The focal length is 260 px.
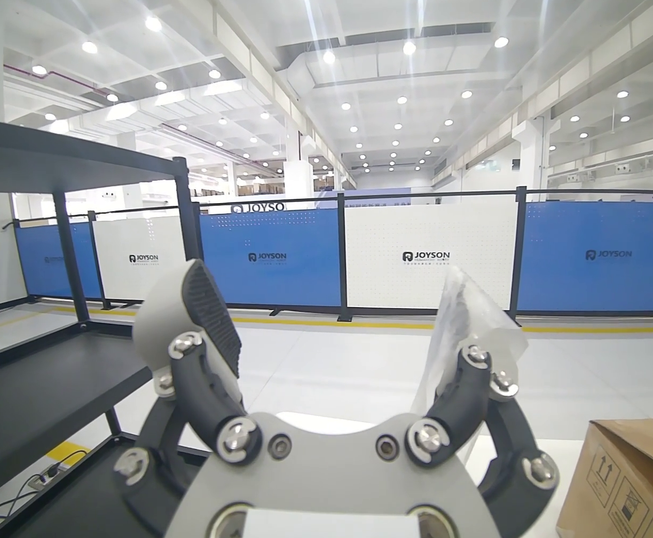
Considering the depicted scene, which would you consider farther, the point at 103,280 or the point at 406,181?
the point at 406,181

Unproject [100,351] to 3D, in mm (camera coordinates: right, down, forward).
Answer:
(-441, 161, 486)

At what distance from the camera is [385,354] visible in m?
1.825

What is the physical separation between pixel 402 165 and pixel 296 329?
5.430 meters

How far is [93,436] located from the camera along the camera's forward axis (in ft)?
3.688

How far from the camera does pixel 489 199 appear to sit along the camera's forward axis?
78.57 inches

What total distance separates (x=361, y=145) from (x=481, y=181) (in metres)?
3.038

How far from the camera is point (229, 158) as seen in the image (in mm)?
6136

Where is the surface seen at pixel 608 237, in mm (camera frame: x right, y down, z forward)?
(2283, -258, 1835)

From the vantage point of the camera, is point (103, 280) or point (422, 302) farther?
point (103, 280)

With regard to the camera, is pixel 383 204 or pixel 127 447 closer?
pixel 127 447

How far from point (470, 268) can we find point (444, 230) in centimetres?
40.0

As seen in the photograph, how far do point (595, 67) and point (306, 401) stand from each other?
5588mm

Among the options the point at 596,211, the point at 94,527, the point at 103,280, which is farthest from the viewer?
the point at 103,280

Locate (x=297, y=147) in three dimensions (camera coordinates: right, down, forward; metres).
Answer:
(-0.638, -2.650, 5.533)

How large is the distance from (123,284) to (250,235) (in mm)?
1681

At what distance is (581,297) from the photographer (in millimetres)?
1976

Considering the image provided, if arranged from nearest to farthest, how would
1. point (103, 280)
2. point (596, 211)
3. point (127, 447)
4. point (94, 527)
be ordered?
point (94, 527) < point (127, 447) < point (596, 211) < point (103, 280)

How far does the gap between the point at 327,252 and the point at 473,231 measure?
1253 millimetres

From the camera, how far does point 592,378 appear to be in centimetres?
135.0

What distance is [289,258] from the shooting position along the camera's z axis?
2.448 metres

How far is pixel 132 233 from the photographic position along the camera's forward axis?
270.2cm

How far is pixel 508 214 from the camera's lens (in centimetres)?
198.4
